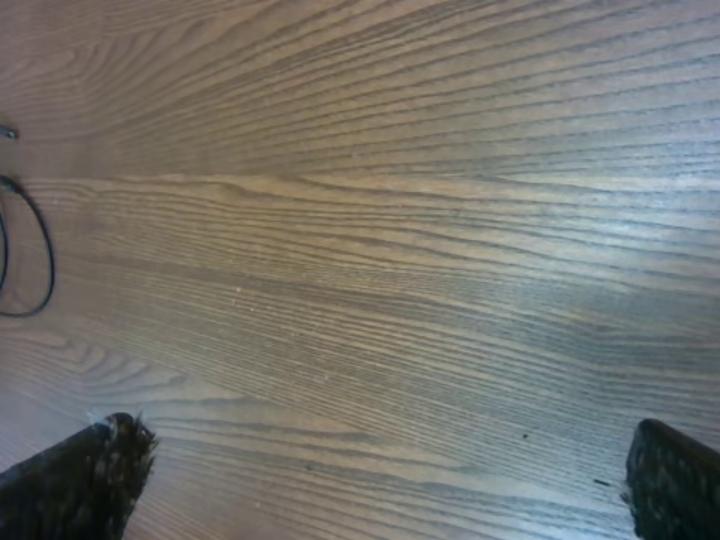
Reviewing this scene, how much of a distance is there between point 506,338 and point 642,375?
0.068 meters

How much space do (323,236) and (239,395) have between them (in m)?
0.145

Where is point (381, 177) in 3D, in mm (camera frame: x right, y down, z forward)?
(14, -56, 298)

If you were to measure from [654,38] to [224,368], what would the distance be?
1.141 feet

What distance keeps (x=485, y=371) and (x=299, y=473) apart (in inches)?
6.45

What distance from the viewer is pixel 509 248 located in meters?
0.255

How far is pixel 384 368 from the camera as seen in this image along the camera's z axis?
303 millimetres

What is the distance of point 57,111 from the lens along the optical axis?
50.6 centimetres

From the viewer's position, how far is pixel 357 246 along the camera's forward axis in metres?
0.310

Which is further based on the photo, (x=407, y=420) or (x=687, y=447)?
(x=407, y=420)

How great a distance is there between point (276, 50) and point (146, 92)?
0.149m

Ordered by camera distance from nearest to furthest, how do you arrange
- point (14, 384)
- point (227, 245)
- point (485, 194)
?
1. point (485, 194)
2. point (227, 245)
3. point (14, 384)

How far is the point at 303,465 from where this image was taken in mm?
345

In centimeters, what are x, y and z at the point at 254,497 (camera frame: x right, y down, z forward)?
(-7.9, 17.2, 37.5)

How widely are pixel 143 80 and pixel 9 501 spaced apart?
1.410ft

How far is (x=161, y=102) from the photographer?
16.26 inches

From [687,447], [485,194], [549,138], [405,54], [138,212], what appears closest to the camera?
[687,447]

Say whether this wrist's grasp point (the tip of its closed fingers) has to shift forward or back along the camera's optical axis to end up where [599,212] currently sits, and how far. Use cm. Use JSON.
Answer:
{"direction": "forward", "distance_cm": 13.5}

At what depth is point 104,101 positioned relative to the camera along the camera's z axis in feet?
1.508

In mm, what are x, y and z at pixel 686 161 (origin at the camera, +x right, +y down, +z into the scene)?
(147, -49, 208)

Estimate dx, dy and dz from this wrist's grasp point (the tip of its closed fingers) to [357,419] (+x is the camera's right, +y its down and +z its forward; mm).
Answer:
(-8, 62, 222)

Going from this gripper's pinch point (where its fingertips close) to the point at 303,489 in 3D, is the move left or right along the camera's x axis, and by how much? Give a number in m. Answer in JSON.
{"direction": "left", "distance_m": 0.046}

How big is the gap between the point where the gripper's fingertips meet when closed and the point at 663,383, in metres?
0.183

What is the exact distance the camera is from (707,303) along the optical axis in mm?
206

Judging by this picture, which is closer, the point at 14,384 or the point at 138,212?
the point at 138,212

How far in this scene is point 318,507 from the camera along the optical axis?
13.33 inches

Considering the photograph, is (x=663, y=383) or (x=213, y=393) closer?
(x=663, y=383)
